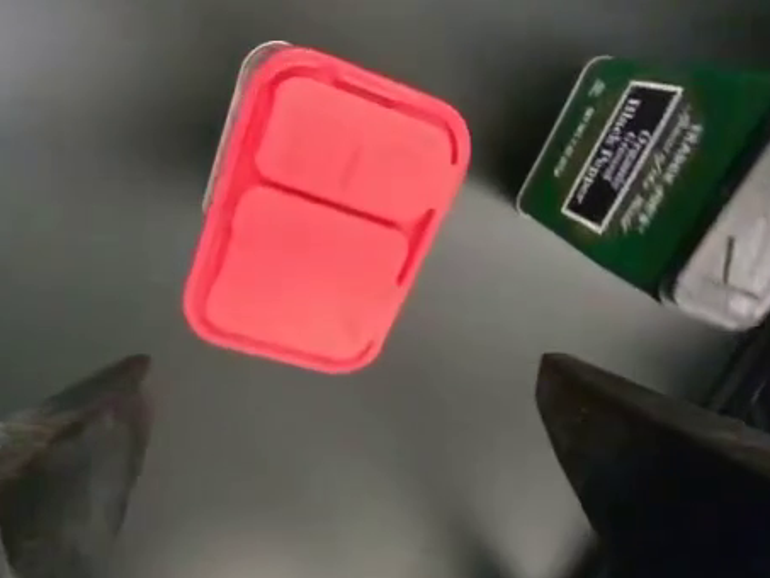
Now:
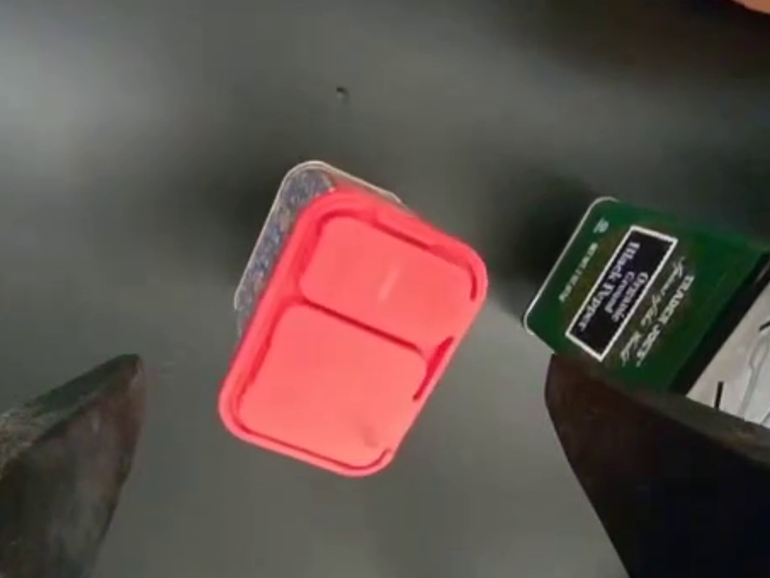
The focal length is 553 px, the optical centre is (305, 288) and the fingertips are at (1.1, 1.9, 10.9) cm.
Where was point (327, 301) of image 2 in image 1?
[288, 178]
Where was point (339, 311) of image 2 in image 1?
[302, 190]
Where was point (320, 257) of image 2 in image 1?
[275, 127]
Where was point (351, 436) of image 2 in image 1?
[330, 328]
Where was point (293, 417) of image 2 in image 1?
[265, 313]
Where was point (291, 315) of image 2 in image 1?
[250, 198]
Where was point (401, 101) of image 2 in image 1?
out of view
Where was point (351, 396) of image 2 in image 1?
[325, 284]
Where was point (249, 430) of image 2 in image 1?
[220, 332]
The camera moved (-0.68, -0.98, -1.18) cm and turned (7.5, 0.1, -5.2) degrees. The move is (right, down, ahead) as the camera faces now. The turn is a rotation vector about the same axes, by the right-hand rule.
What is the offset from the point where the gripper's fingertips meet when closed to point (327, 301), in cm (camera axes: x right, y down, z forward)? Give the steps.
Match in image 1: (288, 178)
Lens distortion: small
Without the rotation = (288, 178) rotated by (-7.5, -0.1, 5.2) degrees = (294, 251)
Shift in y = 251 - 301 = -50 px
Pixels from centre = 251 - 288 = -37 px
Depth = (focal length · move down - pixels from centre · move ahead) / shift = (553 · (-0.98) - (-37) · (-1.18)) / (-50) = (-541.94 - 43.66) / (-50) = -585.6 / (-50) = 11.7 cm
Right of the camera = (x - centre x) · depth / focal length = (327 - 305) · 11.7 / 553 = 0.5 cm
Down from the camera = (y - centre y) · depth / focal length = (301 - 288) · 11.7 / 553 = 0.3 cm
From the fingertips = (right, down, depth) - fingertips = (0.5, 0.3, 11.7) - (1.1, 1.9, 10.9) = (-0.6, -1.6, 0.8) cm
Is that point where the fingertips would close? maybe
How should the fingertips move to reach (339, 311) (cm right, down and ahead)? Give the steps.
Match in image 1: (302, 190)
Lens distortion: small
Without the rotation = (302, 190) rotated by (-7.5, -0.1, 5.2) degrees = (307, 263)
Shift in y = 263 - 311 = -48 px
Pixels from centre = 263 - 288 = -25 px
Depth = (focal length · move down - pixels from centre · move ahead) / shift = (553 · (-0.98) - (-25) · (-1.18)) / (-48) = (-541.94 - 29.5) / (-48) = -571.44 / (-48) = 11.9 cm
Right of the camera = (x - centre x) · depth / focal length = (339 - 305) · 11.9 / 553 = 0.7 cm
Down from the camera = (y - centre y) · depth / focal length = (311 - 288) · 11.9 / 553 = 0.5 cm
From the fingertips = (right, down, depth) - fingertips = (0.7, 0.5, 11.9) - (1.1, 1.9, 10.9) = (-0.4, -1.4, 1.0) cm
Is that point where the fingertips would close? maybe
